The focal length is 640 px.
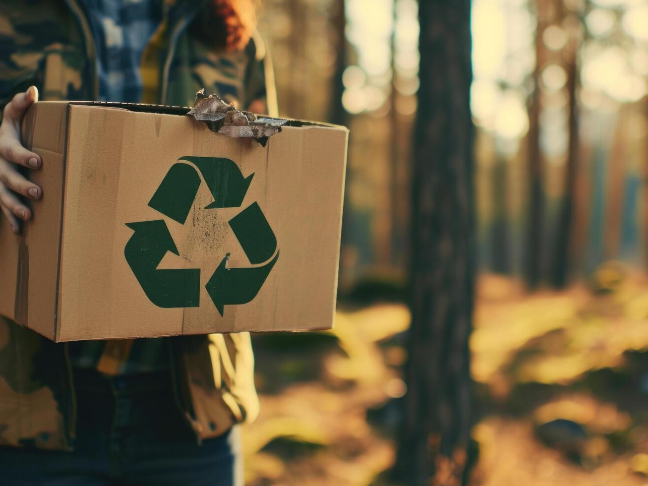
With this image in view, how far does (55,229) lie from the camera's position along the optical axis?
1.15 metres

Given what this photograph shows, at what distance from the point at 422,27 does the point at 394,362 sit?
16.9 feet

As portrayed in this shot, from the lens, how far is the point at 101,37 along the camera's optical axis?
58.8 inches

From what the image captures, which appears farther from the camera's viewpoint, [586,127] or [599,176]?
[599,176]

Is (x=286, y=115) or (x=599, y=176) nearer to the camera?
(x=286, y=115)

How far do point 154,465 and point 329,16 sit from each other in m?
15.0

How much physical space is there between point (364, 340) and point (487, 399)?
3236 mm

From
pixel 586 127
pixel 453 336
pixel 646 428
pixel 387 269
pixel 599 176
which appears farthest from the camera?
pixel 599 176

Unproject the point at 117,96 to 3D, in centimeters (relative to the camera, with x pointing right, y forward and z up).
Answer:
(-48, 153, 34)

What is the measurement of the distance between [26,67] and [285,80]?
59.2 ft

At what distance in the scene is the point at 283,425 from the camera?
18.4 ft

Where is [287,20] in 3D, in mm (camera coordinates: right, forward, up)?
(-960, 17263, 5959)

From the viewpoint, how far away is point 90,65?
147 cm

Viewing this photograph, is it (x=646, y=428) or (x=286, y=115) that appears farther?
(x=286, y=115)

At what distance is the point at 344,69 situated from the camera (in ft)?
42.2

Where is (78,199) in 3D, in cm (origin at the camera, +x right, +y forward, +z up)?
(-43, 114, 8)

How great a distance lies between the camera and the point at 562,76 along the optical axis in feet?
53.6

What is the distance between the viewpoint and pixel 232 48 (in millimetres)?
1642

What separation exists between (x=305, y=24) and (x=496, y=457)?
15015mm

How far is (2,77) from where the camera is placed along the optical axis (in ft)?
4.77

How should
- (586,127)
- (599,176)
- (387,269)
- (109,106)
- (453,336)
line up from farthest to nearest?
(599,176)
(586,127)
(387,269)
(453,336)
(109,106)

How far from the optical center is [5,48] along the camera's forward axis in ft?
4.76

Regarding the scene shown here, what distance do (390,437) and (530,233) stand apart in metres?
12.5
